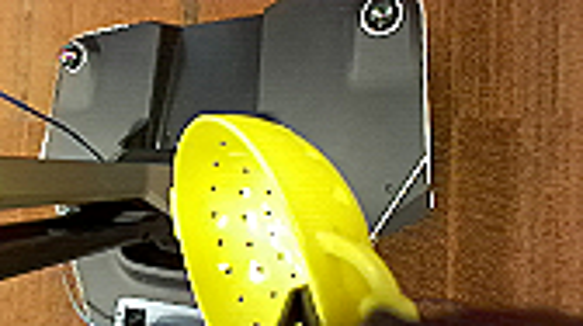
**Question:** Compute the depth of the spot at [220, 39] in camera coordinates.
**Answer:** 0.524 m

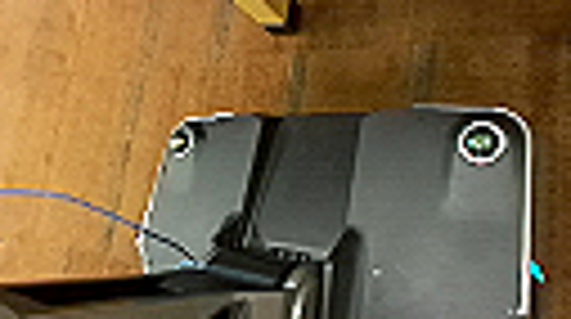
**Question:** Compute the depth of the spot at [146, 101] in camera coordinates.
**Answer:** 1.357 m

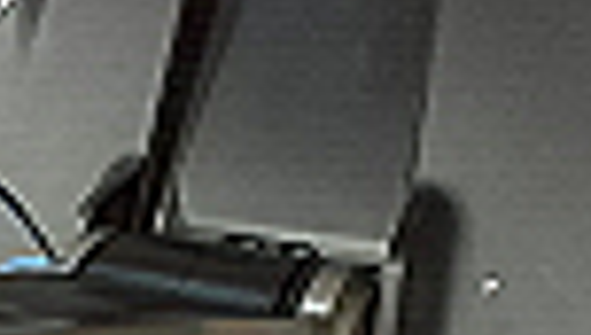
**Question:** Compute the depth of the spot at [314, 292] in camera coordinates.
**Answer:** 0.339 m

